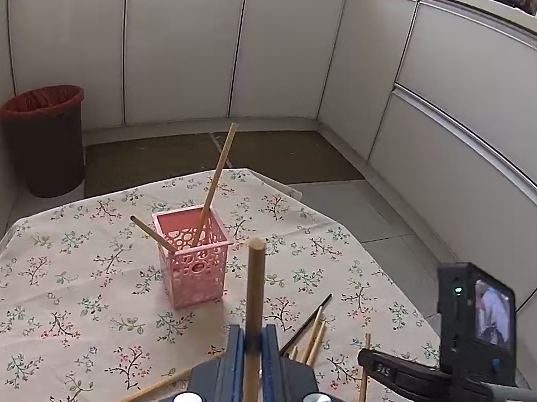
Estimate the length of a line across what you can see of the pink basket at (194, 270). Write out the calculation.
Physical span ≈ 11.9 cm
Edges: (187, 208), (203, 301)
Apparent span = √((203 − 187)² + (301 − 208)²) = 94 px
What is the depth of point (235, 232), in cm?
54.2
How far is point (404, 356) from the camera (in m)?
0.416
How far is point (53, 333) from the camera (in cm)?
36.8
